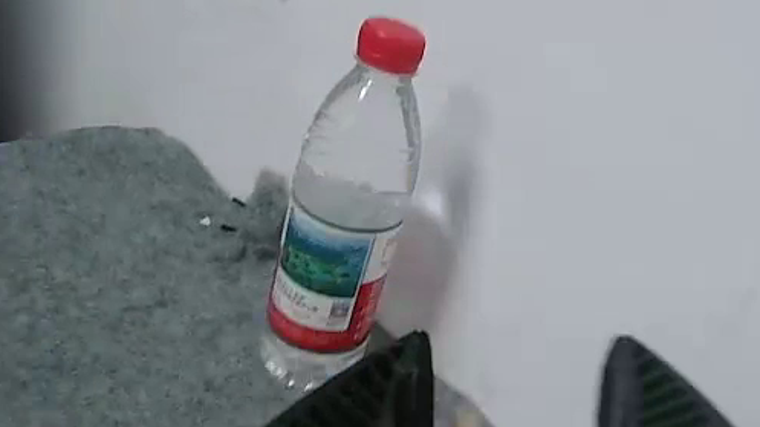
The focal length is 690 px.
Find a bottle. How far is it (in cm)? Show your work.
Location: (344, 215)
Edge pixels: (290, 192), (408, 218)
Span in the image = √((408 - 290)² + (218 - 192)²) = 121 px
True span ≈ 6.0 cm
Distance = focal length · true span / span in the image = 690 · 6.0 / 121 = 34.2 cm
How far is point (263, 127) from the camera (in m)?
0.49
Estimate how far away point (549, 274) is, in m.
0.38
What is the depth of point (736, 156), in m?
0.31
